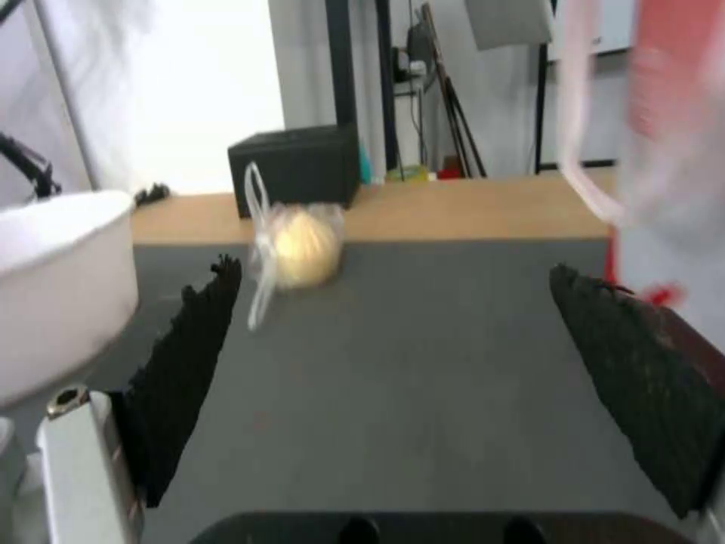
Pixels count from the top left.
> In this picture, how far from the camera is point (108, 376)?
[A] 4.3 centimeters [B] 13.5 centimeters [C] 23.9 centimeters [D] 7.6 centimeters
[D] 7.6 centimeters
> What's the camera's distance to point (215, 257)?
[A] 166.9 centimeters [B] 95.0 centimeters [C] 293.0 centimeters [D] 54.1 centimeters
[D] 54.1 centimeters
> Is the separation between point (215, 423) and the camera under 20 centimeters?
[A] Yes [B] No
[B] No
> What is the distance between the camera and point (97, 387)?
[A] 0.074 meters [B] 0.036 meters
[A] 0.074 meters
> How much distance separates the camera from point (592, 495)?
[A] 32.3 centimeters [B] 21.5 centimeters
[B] 21.5 centimeters
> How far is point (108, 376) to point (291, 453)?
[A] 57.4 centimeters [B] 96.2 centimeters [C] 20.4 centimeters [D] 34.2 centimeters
[C] 20.4 centimeters
